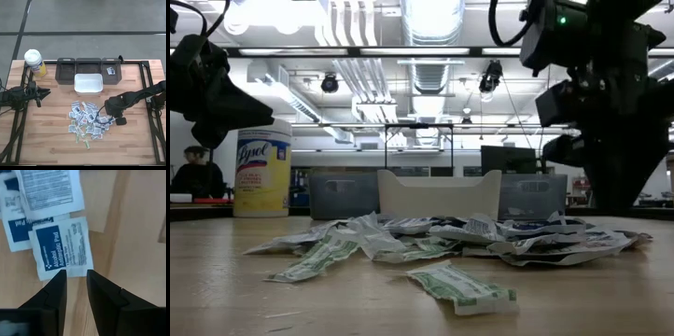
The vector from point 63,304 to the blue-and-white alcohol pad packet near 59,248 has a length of 0.05 m.
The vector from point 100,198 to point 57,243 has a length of 0.05 m.
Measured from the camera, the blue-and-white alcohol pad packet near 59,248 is 0.13 m away.
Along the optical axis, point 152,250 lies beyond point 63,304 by 0.05 m.
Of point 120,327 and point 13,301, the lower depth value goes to point 120,327.
